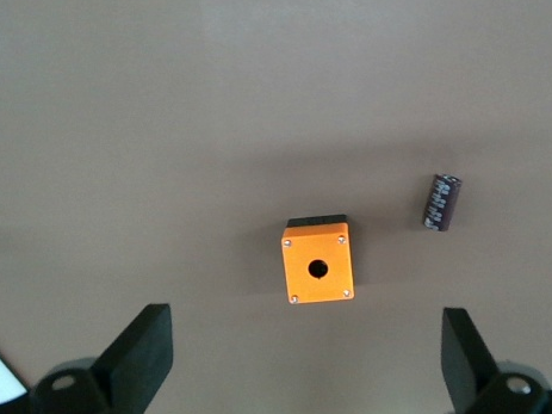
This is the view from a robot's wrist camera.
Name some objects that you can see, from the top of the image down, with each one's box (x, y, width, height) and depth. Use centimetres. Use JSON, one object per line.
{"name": "black cylindrical capacitor", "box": [423, 174, 40, 57], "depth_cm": 52.9}
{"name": "orange box", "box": [281, 215, 73, 89], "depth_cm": 49.9}

